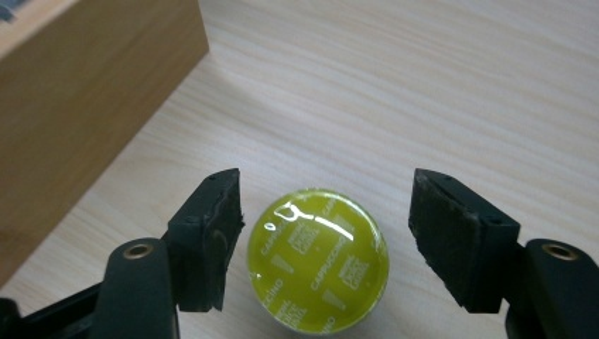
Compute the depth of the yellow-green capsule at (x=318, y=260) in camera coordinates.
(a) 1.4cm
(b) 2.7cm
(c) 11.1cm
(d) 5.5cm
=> c
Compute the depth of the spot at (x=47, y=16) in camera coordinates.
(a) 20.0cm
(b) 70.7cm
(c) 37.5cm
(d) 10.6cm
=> d
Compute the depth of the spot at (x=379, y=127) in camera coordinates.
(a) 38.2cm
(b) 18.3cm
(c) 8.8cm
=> b
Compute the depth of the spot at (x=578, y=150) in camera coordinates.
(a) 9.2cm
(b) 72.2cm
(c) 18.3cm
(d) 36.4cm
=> c
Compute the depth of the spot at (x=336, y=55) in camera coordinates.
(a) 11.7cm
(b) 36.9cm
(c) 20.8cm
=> c
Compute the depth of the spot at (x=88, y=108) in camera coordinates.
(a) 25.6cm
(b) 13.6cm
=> b
